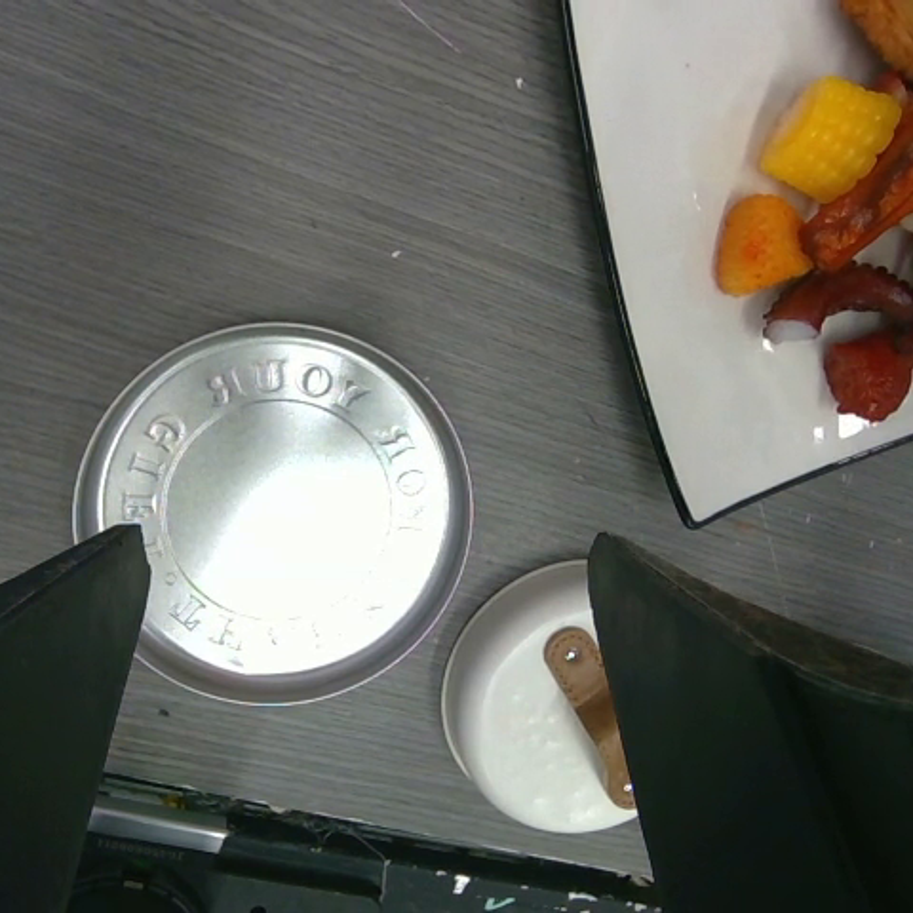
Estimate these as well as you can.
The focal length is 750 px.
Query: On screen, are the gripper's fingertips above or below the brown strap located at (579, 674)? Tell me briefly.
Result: In the shot, the gripper's fingertips are above the brown strap located at (579, 674).
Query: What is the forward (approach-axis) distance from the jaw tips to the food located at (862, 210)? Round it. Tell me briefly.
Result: The food located at (862, 210): 13 cm.
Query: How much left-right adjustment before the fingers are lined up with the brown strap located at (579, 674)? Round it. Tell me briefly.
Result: Around 8 cm to the right.
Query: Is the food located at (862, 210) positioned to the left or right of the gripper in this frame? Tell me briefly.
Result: Pretty sure it's right.
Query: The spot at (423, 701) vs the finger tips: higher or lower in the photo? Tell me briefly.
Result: In the photo, the spot at (423, 701) appears lower than the finger tips.
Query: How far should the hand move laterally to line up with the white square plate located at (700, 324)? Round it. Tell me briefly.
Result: 12 cm to the right, roughly.
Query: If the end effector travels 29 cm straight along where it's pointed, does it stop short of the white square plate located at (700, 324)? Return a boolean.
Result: false
